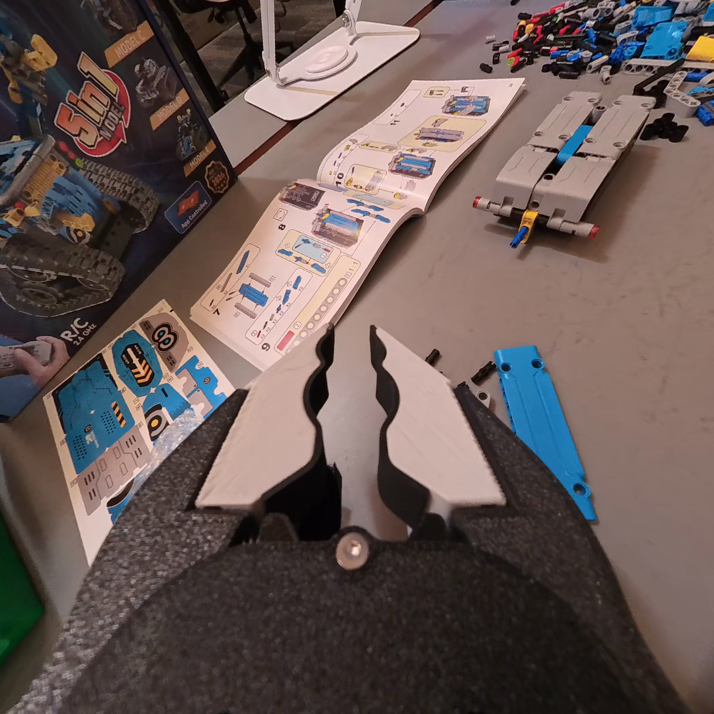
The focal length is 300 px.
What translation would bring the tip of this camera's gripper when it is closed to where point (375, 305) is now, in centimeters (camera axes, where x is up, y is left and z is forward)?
(2.3, -1.4, 6.9)

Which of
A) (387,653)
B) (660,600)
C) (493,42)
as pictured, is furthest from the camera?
(493,42)

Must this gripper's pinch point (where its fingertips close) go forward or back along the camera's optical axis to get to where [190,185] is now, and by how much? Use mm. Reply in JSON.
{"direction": "forward", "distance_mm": 151}

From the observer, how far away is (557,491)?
2.57 inches

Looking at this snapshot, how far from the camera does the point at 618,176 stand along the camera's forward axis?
22.0 centimetres

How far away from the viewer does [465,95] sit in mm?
306

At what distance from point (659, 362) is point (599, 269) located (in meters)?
0.07

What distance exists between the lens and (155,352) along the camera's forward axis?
0.25 m

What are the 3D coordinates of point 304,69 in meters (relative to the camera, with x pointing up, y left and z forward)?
(0.405, 0.074, 0.421)

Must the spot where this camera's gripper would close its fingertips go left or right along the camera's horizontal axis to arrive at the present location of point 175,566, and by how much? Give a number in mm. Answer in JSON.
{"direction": "left", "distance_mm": 32}

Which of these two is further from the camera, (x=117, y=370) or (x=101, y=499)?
(x=117, y=370)

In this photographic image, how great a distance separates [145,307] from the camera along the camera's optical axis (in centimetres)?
28.3

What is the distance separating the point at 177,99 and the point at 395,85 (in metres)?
0.24

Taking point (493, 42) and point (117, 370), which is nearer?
point (117, 370)

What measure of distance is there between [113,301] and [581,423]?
38.2 centimetres

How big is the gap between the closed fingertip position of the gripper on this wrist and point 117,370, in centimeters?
22.8

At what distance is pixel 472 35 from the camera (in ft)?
1.21

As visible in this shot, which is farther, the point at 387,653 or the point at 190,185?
the point at 190,185

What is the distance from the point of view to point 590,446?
15.0cm

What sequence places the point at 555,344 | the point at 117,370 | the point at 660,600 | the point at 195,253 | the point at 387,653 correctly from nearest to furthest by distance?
the point at 387,653 < the point at 660,600 < the point at 555,344 < the point at 117,370 < the point at 195,253

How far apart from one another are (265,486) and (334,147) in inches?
13.33

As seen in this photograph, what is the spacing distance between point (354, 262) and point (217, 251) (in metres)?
0.15

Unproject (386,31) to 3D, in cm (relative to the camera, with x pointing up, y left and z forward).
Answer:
(46.3, -4.3, 42.5)

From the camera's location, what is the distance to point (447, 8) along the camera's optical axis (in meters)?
0.42

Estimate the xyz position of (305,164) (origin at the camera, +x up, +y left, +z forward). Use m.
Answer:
(0.211, 0.056, 0.328)

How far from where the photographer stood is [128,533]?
0.189 ft
